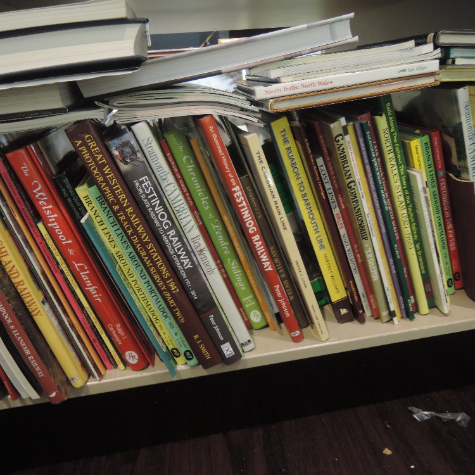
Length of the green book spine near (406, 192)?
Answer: 25.7 centimetres.
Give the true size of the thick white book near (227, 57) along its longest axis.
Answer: 29.4 centimetres.
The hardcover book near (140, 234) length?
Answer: 29.2 centimetres.
